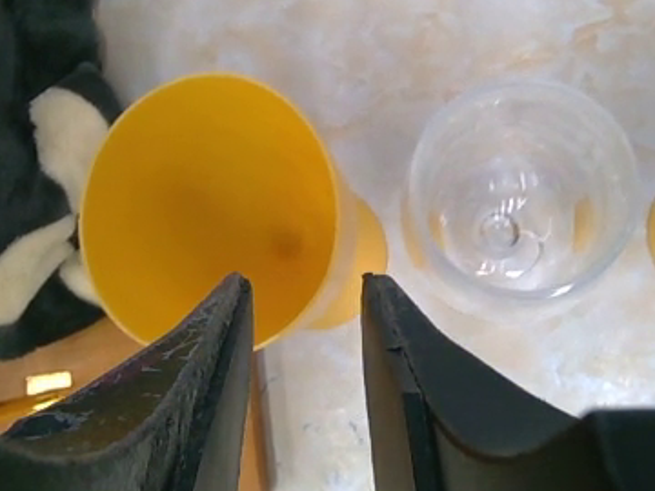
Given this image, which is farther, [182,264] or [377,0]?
[377,0]

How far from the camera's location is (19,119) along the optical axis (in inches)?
13.64

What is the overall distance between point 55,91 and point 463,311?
8.99 inches

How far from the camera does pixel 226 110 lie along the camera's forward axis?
231 mm

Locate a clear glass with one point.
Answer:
(523, 190)

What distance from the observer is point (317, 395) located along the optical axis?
363 millimetres

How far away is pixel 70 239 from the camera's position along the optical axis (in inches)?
13.44

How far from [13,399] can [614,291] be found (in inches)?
11.42

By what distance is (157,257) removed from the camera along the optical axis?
0.814ft

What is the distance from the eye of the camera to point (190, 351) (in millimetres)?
100

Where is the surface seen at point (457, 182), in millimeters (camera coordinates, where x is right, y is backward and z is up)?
(39, -215, 19)

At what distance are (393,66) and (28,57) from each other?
0.189 meters

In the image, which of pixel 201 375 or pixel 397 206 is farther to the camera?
pixel 397 206

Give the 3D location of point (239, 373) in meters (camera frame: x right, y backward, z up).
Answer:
(-0.015, -0.126, -0.022)

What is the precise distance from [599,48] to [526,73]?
0.038 m

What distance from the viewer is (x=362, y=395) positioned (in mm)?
360

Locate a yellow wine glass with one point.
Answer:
[210,211]

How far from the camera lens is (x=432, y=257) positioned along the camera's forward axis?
185 mm

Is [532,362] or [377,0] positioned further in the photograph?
[377,0]
